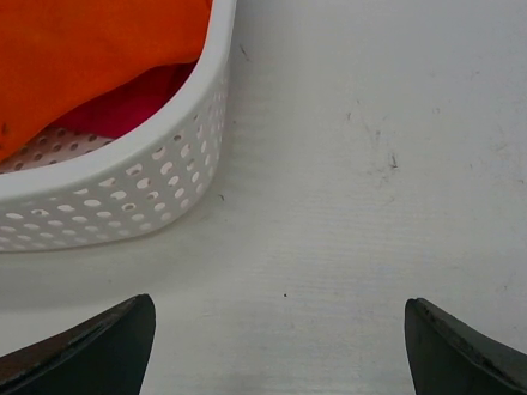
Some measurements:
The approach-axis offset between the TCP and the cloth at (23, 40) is 0.177 m.
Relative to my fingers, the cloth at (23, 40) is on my left.
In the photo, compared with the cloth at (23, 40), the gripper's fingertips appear lower.
